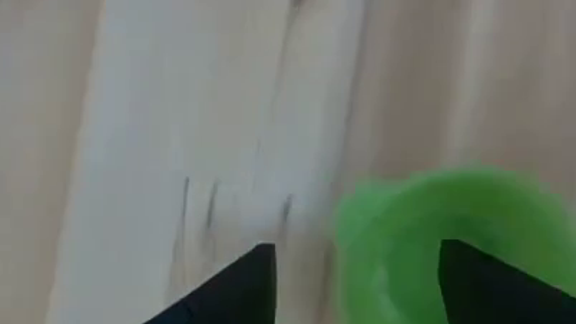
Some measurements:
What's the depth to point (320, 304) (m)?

0.164 m

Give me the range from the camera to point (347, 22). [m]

0.171 m

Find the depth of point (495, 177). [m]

0.153 m

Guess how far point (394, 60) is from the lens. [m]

0.167 m

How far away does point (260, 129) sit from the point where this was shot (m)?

0.174 m

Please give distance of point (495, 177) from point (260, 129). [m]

0.085 m

